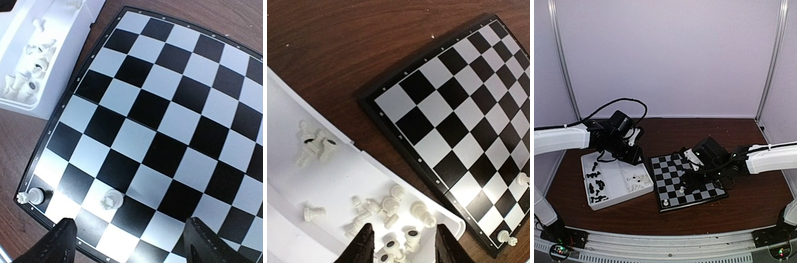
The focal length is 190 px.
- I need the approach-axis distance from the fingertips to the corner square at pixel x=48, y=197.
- 6.5cm.
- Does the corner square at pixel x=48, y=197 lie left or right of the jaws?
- Left.
